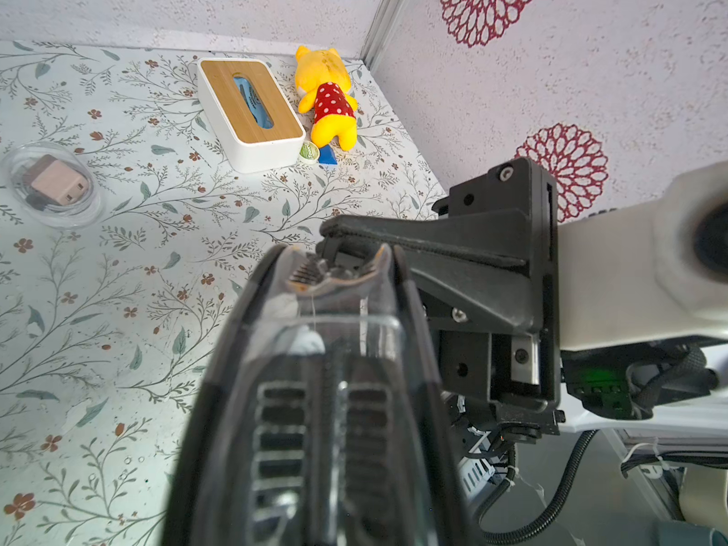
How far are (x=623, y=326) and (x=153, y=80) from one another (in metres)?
0.661

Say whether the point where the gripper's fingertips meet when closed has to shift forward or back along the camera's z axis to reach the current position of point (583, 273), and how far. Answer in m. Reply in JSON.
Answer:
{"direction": "forward", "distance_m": 0.020}

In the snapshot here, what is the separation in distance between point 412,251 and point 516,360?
5.9cm

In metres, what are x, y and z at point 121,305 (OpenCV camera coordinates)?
(-0.284, 0.035, 0.347)

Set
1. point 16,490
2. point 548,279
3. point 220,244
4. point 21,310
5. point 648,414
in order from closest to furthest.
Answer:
point 548,279 < point 648,414 < point 16,490 < point 21,310 < point 220,244

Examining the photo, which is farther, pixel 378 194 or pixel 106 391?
pixel 378 194

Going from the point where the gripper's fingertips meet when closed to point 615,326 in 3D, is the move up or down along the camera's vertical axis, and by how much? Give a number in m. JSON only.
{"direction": "up", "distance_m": 0.033}

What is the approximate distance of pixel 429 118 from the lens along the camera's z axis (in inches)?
30.40

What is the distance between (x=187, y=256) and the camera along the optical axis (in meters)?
0.400

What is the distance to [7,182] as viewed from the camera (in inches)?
13.49

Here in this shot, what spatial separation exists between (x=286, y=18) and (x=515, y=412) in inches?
31.39

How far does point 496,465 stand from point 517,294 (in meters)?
0.466

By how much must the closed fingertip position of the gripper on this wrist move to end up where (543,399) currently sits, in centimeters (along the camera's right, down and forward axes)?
(7.1, -0.5, 2.2)

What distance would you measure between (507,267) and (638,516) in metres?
0.740

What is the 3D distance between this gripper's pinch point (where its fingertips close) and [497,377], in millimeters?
66

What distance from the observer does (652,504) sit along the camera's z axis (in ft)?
1.922

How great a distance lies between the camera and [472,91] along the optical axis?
26.56 inches

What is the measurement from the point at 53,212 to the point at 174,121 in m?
0.213

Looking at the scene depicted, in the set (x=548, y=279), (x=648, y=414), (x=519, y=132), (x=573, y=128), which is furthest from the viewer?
(x=519, y=132)

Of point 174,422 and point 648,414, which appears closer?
point 648,414

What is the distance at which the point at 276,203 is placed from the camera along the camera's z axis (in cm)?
49.4

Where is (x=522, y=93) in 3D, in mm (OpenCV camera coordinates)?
(310, -331, 610)

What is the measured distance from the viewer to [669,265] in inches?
3.61

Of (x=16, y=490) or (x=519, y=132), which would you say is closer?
(x=16, y=490)

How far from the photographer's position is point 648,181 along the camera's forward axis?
1.716 feet

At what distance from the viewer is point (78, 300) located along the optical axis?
0.330m

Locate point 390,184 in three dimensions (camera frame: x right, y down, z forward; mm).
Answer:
(51, -171, 631)
